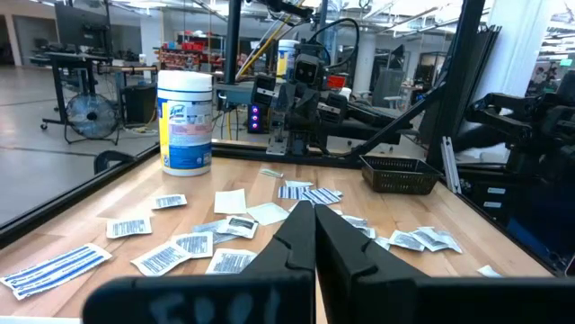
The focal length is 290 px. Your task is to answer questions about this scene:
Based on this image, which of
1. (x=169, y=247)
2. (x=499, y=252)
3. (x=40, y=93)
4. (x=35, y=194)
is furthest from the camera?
(x=40, y=93)

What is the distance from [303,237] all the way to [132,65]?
3.760 meters

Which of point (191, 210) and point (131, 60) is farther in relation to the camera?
point (131, 60)

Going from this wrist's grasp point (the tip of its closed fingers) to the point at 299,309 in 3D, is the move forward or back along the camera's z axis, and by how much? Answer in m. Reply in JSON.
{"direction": "back", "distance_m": 0.073}

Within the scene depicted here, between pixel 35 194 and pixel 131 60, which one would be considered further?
pixel 131 60

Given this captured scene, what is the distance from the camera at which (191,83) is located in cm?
47.1

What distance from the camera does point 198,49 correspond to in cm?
313.7

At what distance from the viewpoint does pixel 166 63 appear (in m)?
3.141

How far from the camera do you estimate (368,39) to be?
335.2 cm

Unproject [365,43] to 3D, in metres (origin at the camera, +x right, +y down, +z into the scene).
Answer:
(0.859, -1.380, 3.311)

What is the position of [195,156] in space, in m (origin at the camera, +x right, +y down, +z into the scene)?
(-0.157, -0.014, 0.482)

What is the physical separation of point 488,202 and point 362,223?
0.479 meters

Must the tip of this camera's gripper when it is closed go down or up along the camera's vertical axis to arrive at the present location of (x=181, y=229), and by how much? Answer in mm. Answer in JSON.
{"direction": "down", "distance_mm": 57}

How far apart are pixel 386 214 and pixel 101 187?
413mm

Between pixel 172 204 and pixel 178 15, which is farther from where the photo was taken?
pixel 178 15

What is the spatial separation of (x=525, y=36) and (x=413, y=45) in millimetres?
1933

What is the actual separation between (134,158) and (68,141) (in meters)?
2.554

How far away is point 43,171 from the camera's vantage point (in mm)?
1977

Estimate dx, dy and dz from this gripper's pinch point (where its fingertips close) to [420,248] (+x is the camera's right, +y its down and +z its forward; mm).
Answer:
(144, 80, 233)

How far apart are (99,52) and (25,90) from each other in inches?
52.70

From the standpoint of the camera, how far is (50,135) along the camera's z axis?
2.551m

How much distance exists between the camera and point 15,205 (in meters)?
1.617

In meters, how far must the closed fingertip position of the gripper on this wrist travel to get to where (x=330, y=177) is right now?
0.406

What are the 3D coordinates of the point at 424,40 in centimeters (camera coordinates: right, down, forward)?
(153.3, -141.9, 329.3)

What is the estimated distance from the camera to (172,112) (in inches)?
18.58

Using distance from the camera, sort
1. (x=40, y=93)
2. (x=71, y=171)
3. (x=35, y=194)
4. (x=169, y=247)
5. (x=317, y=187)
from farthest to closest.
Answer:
(x=40, y=93) → (x=71, y=171) → (x=35, y=194) → (x=317, y=187) → (x=169, y=247)

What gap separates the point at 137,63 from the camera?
129.07 inches
